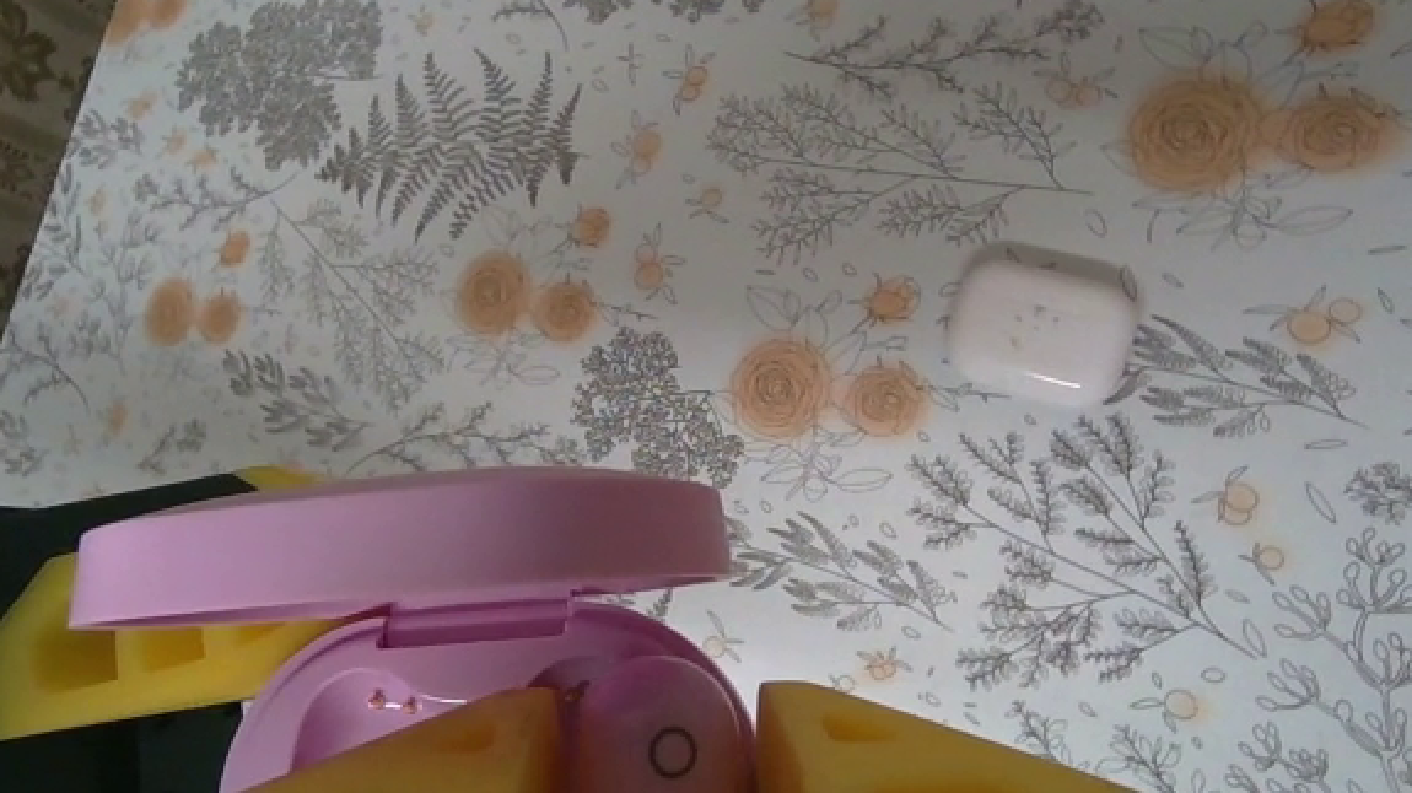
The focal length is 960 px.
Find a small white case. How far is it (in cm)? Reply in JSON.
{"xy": [1044, 335], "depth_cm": 32.5}
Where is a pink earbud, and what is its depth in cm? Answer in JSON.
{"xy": [656, 772], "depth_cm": 9.1}
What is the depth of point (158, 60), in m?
0.587
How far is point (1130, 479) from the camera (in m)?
0.324
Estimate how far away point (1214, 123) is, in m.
0.334
